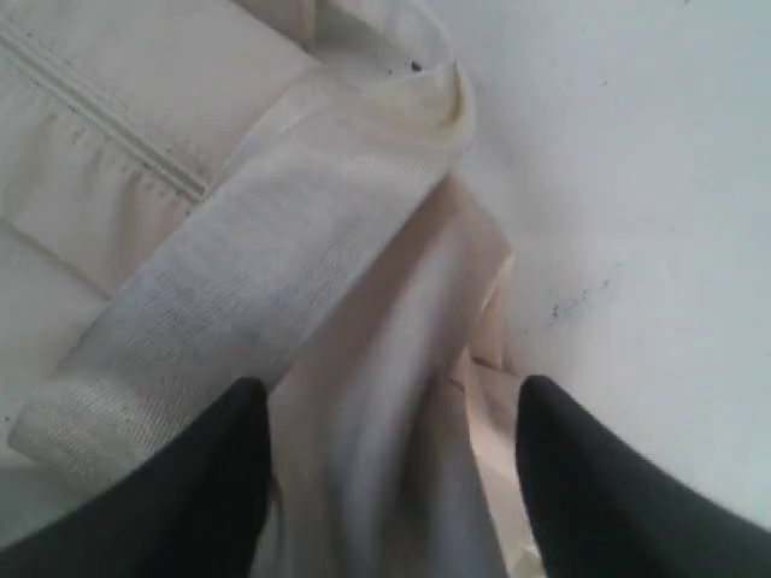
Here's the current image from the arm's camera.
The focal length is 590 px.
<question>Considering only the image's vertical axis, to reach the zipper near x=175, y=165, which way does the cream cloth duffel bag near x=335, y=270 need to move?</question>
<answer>up</answer>
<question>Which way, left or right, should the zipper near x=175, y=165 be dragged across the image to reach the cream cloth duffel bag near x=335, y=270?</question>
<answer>right</answer>
